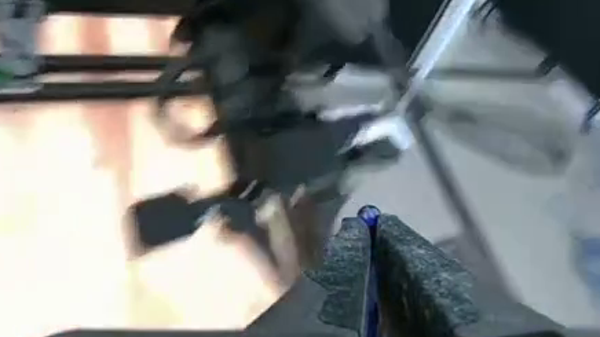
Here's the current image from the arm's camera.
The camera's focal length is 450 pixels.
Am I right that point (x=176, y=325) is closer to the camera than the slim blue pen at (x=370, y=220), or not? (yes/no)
no
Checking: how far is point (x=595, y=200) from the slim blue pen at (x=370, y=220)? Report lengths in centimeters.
222.6
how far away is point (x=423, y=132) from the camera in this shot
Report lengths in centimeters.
188.5
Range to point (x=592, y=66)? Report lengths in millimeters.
2271
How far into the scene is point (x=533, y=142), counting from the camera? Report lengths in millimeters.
2042
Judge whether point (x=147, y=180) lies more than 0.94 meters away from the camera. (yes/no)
no
